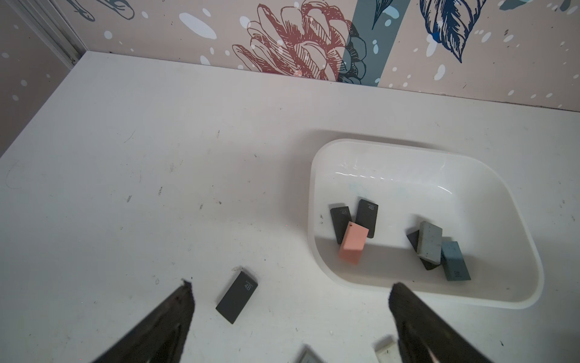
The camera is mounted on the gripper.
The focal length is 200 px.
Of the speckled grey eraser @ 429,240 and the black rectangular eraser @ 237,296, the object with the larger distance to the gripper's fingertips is the speckled grey eraser.
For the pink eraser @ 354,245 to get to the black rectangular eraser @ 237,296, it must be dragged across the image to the left.
